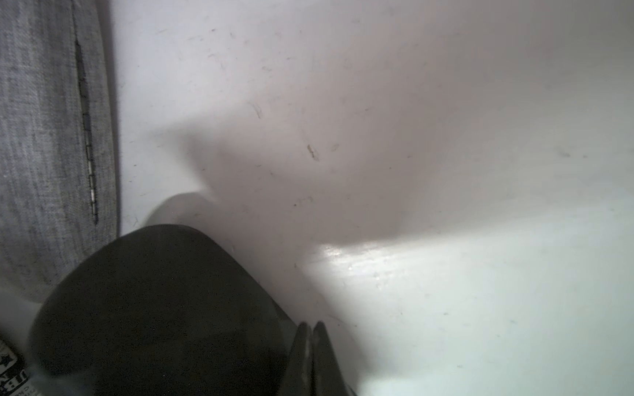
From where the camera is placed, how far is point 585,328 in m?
0.126

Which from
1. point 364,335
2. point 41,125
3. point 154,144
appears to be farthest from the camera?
point 364,335

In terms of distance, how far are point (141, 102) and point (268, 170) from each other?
0.068 meters

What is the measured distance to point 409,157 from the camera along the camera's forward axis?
110 mm

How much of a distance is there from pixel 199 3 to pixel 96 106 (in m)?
0.061

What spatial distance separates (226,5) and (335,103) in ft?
0.192

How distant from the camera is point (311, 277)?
13.4cm

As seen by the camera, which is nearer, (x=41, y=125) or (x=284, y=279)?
(x=41, y=125)

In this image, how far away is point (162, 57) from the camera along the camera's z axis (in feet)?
0.352

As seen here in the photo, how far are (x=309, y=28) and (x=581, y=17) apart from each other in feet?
0.322

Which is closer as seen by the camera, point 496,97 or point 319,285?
point 496,97

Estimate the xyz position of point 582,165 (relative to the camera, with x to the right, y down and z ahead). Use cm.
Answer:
(10.9, -1.2, 10.5)

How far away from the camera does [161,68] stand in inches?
4.28

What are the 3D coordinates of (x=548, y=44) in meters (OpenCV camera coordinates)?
(0.086, -0.053, 0.094)

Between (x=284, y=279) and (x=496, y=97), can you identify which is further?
(x=284, y=279)

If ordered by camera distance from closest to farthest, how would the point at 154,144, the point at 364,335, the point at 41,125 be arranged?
the point at 41,125 → the point at 154,144 → the point at 364,335

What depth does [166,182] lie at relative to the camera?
126 millimetres

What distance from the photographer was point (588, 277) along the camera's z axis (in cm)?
11.8

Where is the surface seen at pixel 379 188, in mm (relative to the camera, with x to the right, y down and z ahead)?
(29, -4, 116)

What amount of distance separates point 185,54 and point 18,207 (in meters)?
0.091

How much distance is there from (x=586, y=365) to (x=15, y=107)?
0.274 meters

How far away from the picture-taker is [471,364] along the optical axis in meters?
0.139

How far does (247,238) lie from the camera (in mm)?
131
